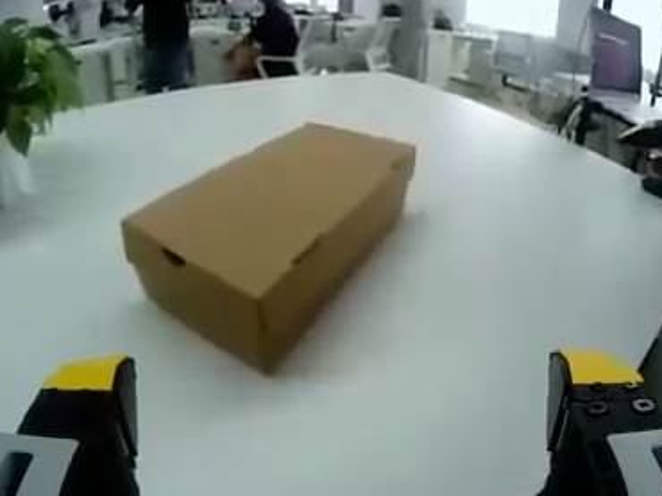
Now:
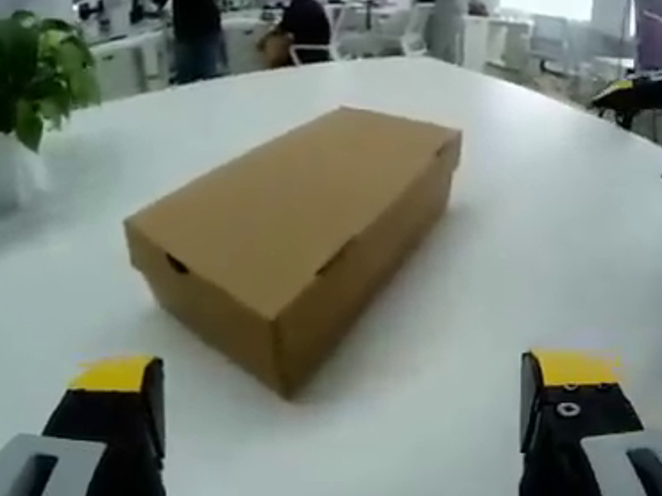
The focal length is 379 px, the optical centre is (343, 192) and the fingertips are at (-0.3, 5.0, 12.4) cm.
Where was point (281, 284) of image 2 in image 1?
[263, 271]
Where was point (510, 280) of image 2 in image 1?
[462, 277]
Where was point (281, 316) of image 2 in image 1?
[265, 296]
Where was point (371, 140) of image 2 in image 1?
[335, 154]
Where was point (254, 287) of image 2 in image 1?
[241, 273]
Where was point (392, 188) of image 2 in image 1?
[355, 195]
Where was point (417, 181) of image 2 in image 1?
[377, 189]
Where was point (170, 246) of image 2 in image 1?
[167, 241]
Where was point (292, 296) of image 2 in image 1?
[273, 280]
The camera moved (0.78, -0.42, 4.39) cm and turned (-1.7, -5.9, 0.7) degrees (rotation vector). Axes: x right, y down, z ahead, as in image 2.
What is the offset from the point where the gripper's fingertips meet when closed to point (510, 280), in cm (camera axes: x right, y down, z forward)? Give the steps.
Match in image 1: (462, 277)
Lens distortion: too large to triangulate
Depth ≈ 31.6 cm
Right of the camera ≈ 15.3 cm
Down from the camera ≈ 8.0 cm
Offset = (right, down, depth) - fingertips = (15.3, 8.0, 31.6) - (-0.3, 5.0, 12.4) = (15.6, 3.0, 19.2) cm
Would the fingertips close on that exact spot? no
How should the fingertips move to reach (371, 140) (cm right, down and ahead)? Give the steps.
Match in image 1: (335, 154)
Lens distortion: small
Without the rotation = (335, 154) rotated by (1.7, 5.9, -0.7) degrees = (374, 142)
Parallax in x = 374 - 371 = 3 px, too small to triangulate
Depth ≈ 36.6 cm
Right of the camera = (x - centre x) × depth / focal length = (371 - 343) × 36.6 / 379 = 2.7 cm
Down from the camera = (y - centre y) × depth / focal length = (140 - 192) × 36.6 / 379 = -5.0 cm
Offset = (right, down, depth) - fingertips = (2.7, -5.0, 36.6) - (-0.3, 5.0, 12.4) = (3.0, -10.0, 24.2) cm
Would the fingertips close on that exact spot? no
